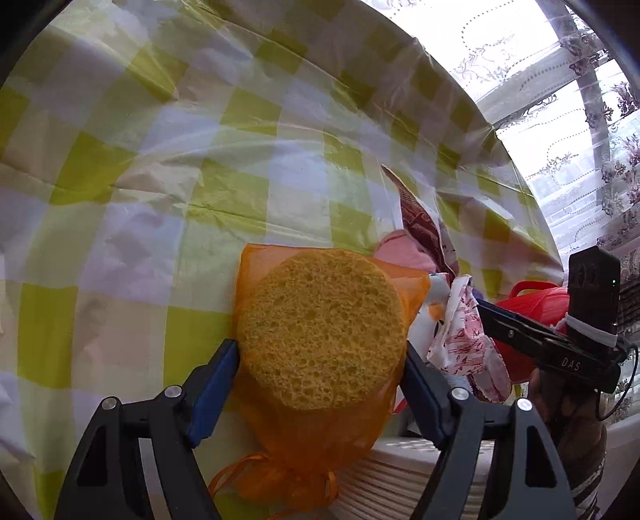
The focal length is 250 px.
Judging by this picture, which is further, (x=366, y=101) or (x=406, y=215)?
(x=366, y=101)

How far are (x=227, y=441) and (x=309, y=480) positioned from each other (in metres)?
0.05

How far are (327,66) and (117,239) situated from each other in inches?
12.30

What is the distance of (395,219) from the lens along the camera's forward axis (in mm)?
264

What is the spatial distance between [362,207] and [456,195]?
0.845 feet

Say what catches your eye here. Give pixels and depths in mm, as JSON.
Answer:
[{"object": "round orange sponge", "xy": [320, 328], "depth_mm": 96}, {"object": "white basket", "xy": [400, 480], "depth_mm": 81}]

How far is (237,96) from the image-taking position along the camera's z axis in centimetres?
18.7

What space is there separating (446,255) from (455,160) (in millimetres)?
326

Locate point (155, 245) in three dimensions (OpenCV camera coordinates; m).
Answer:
(-0.093, -0.018, 0.120)

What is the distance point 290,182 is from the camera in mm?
195

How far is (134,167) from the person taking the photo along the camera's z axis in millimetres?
122

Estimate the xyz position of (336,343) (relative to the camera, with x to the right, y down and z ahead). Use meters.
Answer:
(0.008, 0.026, 0.093)

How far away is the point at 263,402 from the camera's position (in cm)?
9.7

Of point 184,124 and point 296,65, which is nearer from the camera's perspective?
point 184,124

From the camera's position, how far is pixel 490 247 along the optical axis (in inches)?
14.78

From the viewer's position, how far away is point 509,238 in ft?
1.16

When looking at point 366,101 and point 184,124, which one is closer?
point 184,124

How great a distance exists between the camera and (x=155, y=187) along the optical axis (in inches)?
5.02
